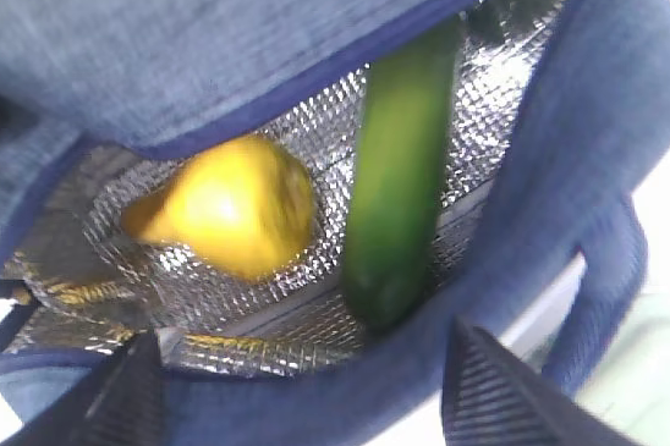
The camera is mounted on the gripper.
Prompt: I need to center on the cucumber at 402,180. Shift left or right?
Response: Should be right.

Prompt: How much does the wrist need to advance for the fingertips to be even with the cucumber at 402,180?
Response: About 0.114 meters.

